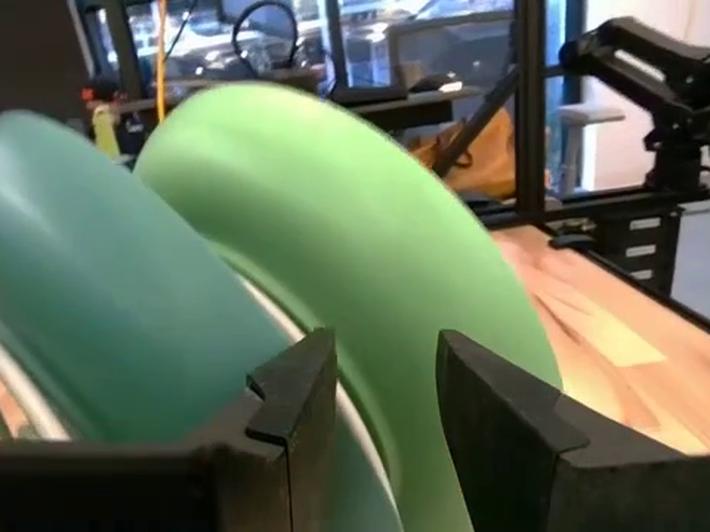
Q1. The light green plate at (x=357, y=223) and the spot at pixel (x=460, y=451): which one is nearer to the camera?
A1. The spot at pixel (x=460, y=451)

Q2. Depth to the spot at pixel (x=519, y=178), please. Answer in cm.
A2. Around 78.8 centimetres

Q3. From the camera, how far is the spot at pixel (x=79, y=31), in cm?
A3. Around 208.9 centimetres

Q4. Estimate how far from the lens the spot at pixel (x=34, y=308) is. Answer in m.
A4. Around 0.088 metres

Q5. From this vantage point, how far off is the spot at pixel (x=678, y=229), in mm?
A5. Around 826 millimetres

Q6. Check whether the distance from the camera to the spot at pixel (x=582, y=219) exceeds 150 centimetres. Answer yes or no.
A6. No

